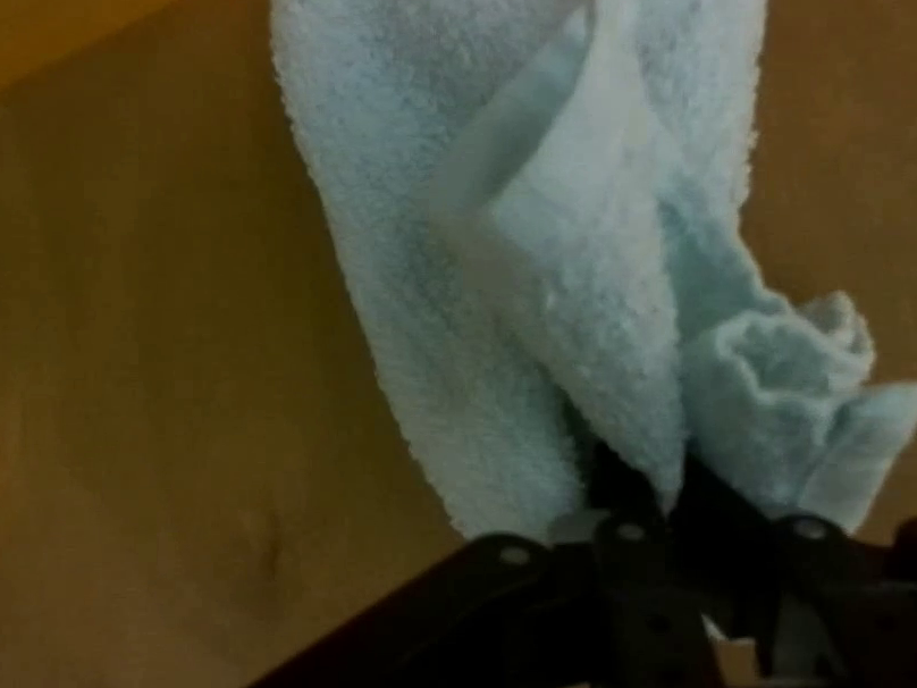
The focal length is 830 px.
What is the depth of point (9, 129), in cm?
26.6
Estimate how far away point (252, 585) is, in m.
0.217
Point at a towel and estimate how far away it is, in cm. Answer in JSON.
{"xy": [533, 278], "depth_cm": 14.5}
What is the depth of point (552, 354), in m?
0.151
